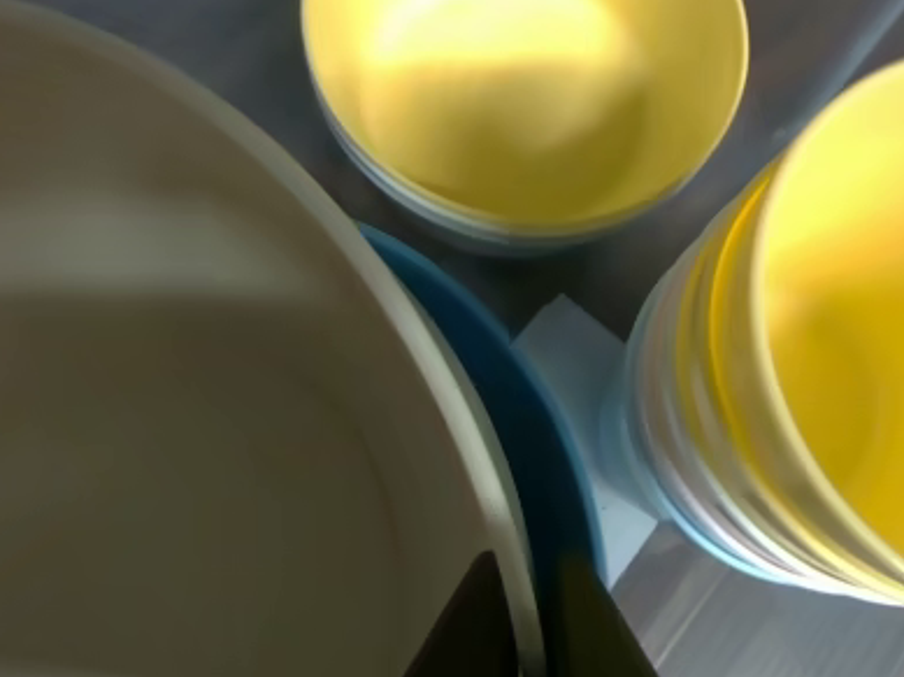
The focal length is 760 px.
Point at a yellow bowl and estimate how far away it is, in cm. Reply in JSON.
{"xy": [526, 26], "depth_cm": 23.9}
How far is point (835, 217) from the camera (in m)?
0.151
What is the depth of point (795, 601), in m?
0.240
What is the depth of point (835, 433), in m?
0.177
